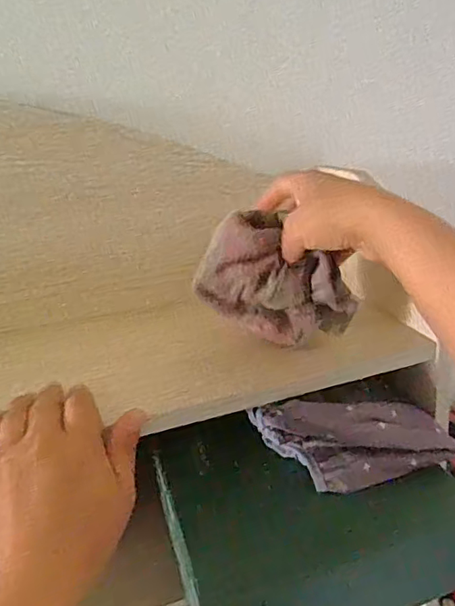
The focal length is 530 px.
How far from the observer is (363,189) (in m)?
0.35

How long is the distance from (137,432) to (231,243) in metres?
0.15

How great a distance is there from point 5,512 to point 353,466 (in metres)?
0.24

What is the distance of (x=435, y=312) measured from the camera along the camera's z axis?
31.5cm

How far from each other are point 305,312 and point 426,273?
0.13 m

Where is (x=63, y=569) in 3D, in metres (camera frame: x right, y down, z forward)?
(-0.087, 0.143, 0.304)

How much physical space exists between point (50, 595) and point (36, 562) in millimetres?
19

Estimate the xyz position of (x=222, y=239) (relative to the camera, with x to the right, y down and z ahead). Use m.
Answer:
(-0.003, -0.050, 0.416)

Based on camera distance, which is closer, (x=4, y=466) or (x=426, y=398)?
(x=4, y=466)

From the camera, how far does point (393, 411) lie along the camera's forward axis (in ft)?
1.43

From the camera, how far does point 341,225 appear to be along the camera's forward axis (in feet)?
1.18

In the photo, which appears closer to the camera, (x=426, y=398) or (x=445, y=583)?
(x=426, y=398)

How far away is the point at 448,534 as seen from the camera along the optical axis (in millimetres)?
633

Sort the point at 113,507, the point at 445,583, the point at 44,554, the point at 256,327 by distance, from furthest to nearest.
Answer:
the point at 445,583
the point at 256,327
the point at 113,507
the point at 44,554

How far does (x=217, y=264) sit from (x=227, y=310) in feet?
0.14

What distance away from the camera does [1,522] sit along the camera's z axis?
31.0 centimetres

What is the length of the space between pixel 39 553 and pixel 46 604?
0.082 ft

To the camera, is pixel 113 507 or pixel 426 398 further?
pixel 426 398

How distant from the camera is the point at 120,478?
34.6 cm

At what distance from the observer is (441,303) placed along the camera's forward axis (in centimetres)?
31.1

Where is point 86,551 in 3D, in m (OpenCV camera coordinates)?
(-0.078, 0.139, 0.316)

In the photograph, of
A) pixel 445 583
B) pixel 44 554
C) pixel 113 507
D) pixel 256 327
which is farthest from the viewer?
pixel 445 583

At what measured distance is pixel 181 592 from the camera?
1.943ft
